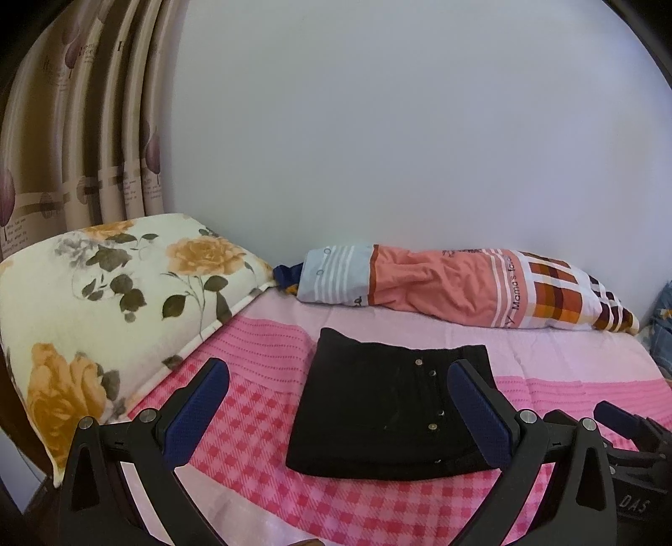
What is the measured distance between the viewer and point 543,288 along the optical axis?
17.11 inches

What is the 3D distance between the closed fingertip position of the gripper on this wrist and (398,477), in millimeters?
204

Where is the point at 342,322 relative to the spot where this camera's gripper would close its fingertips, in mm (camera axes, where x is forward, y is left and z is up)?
(368, -11, -40)

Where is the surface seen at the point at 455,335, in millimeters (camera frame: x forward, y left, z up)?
(461, -231, -100)

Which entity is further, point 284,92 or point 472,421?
point 284,92

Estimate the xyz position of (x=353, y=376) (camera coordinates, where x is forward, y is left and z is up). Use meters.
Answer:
(0.324, -0.021, -0.121)

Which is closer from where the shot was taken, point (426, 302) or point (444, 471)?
point (444, 471)

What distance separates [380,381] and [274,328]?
0.214m

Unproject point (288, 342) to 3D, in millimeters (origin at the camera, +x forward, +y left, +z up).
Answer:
(410, 78, -94)

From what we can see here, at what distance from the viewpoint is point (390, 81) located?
0.463 metres

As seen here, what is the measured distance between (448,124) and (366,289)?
1.417ft

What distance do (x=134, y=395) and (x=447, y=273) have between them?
24.19 inches

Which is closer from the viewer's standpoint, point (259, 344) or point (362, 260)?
point (259, 344)

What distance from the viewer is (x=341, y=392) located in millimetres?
300

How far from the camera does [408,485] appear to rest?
215 mm

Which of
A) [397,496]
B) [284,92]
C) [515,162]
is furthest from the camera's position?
[284,92]

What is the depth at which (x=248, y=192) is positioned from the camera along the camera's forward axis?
0.676 meters

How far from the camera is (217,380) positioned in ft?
0.314

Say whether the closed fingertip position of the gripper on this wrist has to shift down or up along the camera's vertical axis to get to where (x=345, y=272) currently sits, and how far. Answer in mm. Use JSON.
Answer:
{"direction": "up", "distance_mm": 59}

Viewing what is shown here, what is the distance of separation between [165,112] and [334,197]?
2.292 feet

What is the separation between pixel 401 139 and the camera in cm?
52.3

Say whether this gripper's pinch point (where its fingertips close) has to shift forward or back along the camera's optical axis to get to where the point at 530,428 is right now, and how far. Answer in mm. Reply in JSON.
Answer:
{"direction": "back", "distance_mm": 76}

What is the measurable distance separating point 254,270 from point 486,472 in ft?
1.788

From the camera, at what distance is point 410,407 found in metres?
0.280

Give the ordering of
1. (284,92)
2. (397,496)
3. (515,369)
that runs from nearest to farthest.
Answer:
(397,496) < (515,369) < (284,92)

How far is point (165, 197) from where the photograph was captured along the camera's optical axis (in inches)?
29.72

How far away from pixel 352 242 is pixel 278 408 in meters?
0.461
